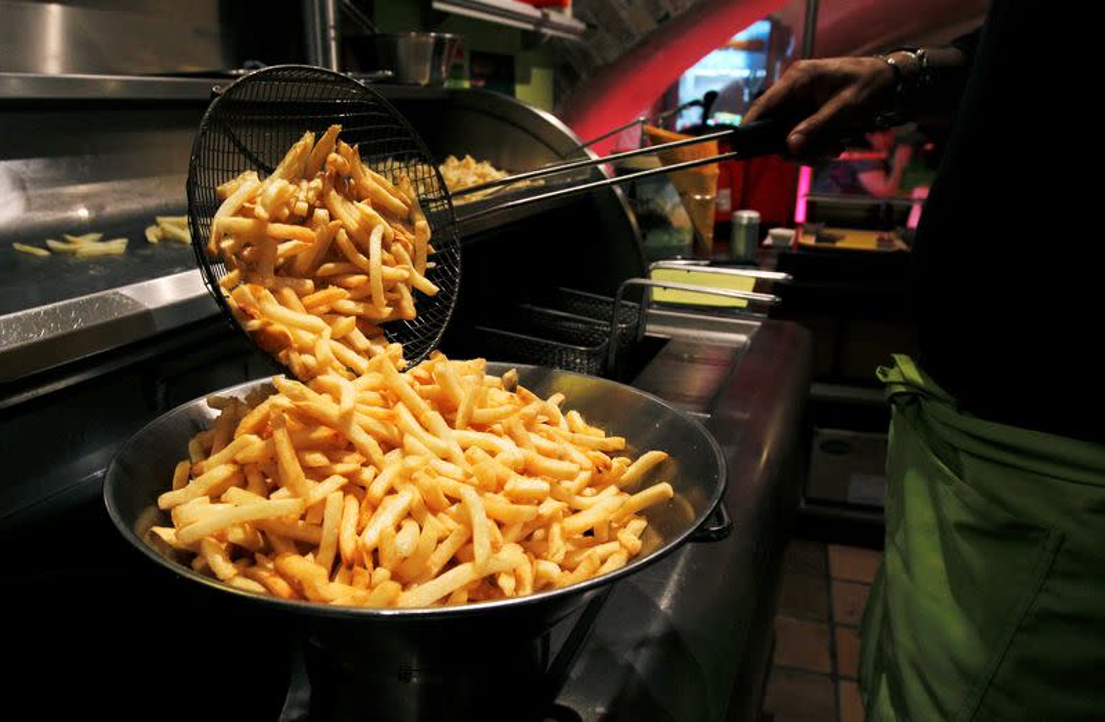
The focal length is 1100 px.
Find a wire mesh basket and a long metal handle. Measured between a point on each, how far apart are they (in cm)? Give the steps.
Wire mesh basket: at (282, 123), depth ≈ 104.7 cm
Long metal handle: at (738, 141), depth ≈ 104.3 cm
Gap in the image plane ≈ 43.2 cm
Depth gap = 104.7 - 104.3 = 0.4 cm
Straight-line distance = sqrt(gap in the image plane^2 + depth gap^2) = sqrt(43.2^2 + 0.4^2) = 43.2 cm
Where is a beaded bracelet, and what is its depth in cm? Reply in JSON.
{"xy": [905, 86], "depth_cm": 110.9}
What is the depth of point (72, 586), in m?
0.806
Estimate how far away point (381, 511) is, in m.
0.699
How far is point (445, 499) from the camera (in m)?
0.725
